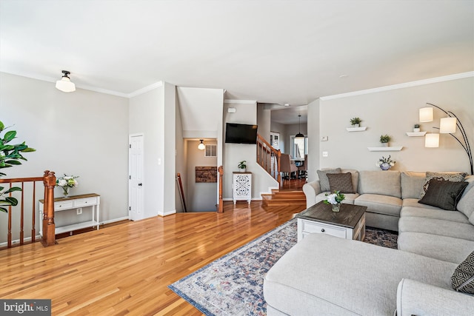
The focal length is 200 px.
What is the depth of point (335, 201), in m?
2.793
